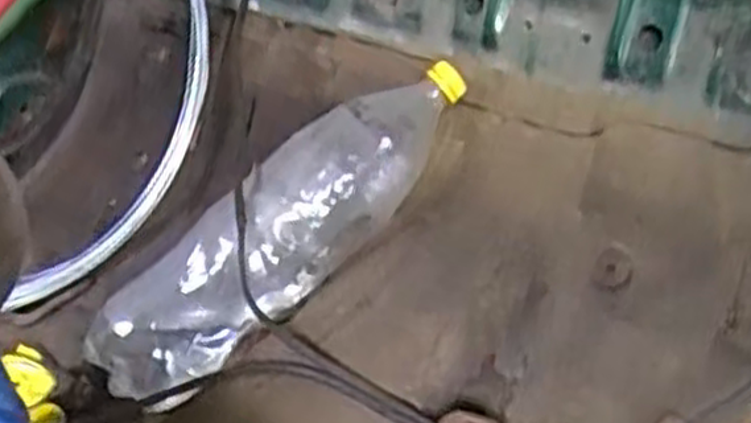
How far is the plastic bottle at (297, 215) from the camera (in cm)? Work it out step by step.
Opposite edges: (108, 389), (459, 72)
Physical size ≈ 34.2 cm
Apparent size = √((459 - 108)² + (389 - 72)²) = 473 px
Focal length ≈ 970 px
Distance from the camera = focal length × physical size / apparent size = 970 × 34.2 / 473 = 70.1 cm
